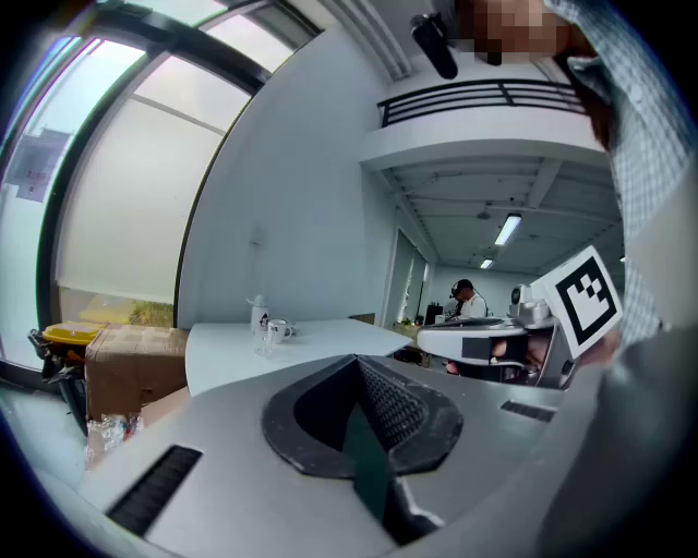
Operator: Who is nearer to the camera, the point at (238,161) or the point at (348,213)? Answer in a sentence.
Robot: The point at (238,161) is closer to the camera.
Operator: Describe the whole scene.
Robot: A fisheye view looks past a gripper in a bright, white-walled indoor space with tall windows on the left. A white table with a few drinking vessels stands by the wall, with a brown cardboard box beside it. On the right, someone in a checked shirt is close to the camera, and another person is in the room behind.
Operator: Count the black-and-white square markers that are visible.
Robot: There is one black-and-white square marker visible.
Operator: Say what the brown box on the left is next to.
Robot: The brown box is next to a dark bin with a yellow lid.
